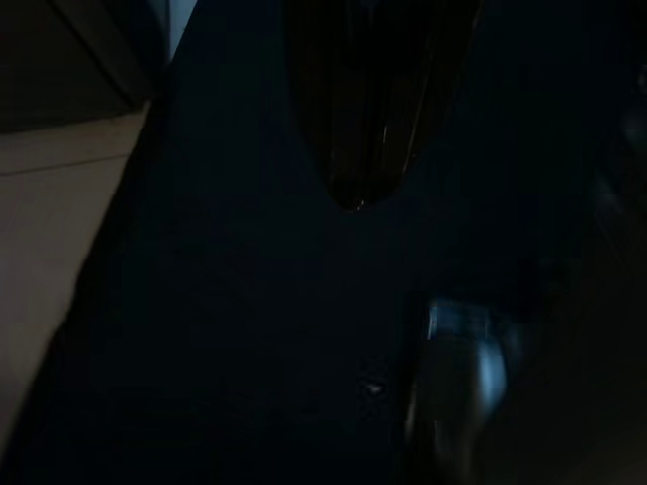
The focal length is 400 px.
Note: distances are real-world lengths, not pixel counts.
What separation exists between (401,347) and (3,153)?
2.732ft

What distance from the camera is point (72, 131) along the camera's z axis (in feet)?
2.524

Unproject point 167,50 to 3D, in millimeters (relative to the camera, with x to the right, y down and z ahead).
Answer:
(-310, -396, 784)

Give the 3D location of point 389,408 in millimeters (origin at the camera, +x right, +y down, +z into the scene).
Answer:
(85, 206, 521)

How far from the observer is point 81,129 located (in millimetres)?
767

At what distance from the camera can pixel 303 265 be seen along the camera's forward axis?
0.602 m

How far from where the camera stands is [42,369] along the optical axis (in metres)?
0.608

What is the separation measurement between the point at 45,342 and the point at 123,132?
0.395 meters

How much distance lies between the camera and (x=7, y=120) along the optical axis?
0.709 meters

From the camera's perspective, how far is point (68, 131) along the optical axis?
76.9 cm

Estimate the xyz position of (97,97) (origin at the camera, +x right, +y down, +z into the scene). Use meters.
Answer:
(-0.403, -0.272, 0.705)

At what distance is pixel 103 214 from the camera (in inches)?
27.64

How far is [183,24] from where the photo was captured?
31.45 inches

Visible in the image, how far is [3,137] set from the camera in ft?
2.572
